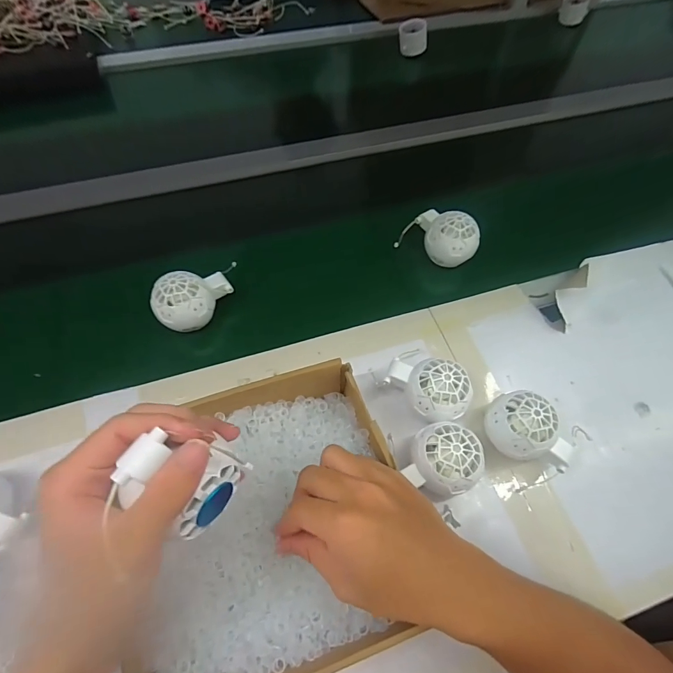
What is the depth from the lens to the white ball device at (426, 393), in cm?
37.0
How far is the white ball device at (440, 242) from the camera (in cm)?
46.6
